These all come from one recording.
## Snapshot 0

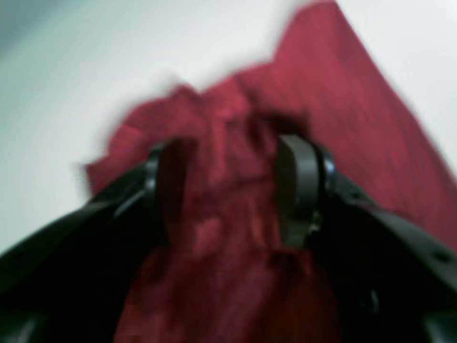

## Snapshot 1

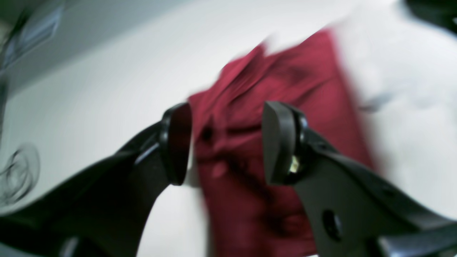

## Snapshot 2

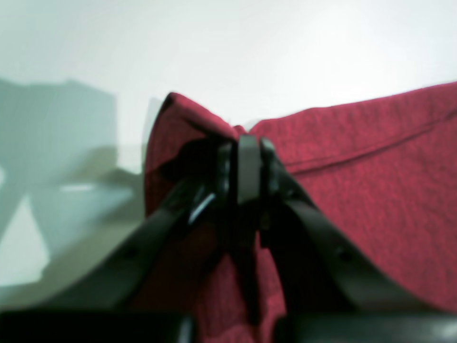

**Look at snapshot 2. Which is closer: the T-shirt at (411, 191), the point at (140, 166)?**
The nearer one is the point at (140, 166).

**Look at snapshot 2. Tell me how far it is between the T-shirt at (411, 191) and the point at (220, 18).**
Somewhere around 16.1 cm.

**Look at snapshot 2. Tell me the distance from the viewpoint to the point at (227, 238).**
That's 10.8 cm.

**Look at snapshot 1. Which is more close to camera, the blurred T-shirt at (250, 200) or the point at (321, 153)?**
The point at (321, 153) is the nearer one.

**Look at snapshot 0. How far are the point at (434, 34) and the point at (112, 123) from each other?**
Looks like 21.0 cm.

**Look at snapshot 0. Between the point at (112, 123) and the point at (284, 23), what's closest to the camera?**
The closer one is the point at (284, 23).

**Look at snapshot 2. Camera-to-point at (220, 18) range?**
14.4 cm.

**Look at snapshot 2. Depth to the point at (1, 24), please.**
I'd estimate 11.8 cm.

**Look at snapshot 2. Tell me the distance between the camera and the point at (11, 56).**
I'd say 11.7 cm.

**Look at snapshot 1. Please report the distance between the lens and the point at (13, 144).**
It's roughly 39.0 cm from the lens.

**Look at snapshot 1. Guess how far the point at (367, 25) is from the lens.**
Estimated at 22.7 cm.

